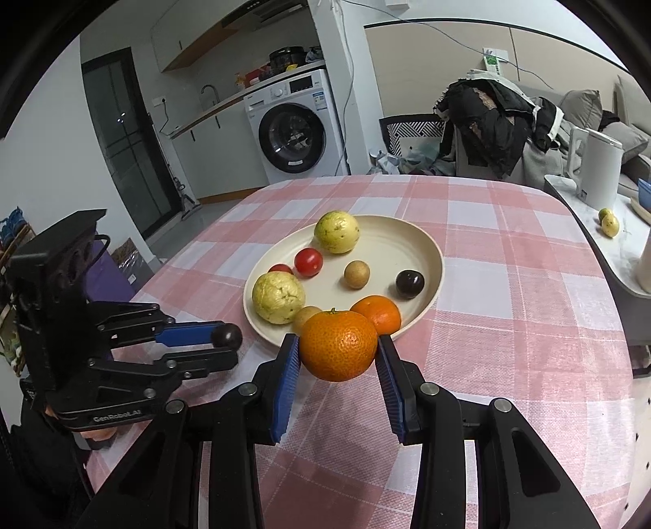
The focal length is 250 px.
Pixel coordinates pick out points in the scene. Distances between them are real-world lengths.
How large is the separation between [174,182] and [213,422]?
2998 mm

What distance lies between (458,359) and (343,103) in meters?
1.804

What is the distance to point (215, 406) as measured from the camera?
66 millimetres

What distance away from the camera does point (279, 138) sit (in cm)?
159.9

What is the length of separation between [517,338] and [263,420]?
0.189 m

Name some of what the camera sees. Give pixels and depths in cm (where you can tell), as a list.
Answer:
- cream plate [423,244]: 23.9 cm
- white kettle [598,167]
- dark plum [226,336]: 16.0 cm

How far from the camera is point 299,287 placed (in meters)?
0.209

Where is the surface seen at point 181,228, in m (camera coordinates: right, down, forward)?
(-1.591, -0.529, 2.155)

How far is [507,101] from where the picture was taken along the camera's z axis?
0.648 metres

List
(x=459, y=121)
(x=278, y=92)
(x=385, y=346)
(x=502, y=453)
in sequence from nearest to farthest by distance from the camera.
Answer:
(x=502, y=453) → (x=385, y=346) → (x=459, y=121) → (x=278, y=92)

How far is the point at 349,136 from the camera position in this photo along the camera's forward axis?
5.263 ft

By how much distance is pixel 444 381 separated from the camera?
0.151 metres

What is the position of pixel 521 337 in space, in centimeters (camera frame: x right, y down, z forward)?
(14.7, 4.6, 15.4)

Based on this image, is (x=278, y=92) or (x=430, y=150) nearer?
(x=278, y=92)

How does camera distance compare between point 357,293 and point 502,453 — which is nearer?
point 502,453

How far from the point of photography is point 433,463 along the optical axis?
0.136 ft

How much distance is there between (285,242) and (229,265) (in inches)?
3.98

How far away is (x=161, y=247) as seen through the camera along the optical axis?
6.409 ft
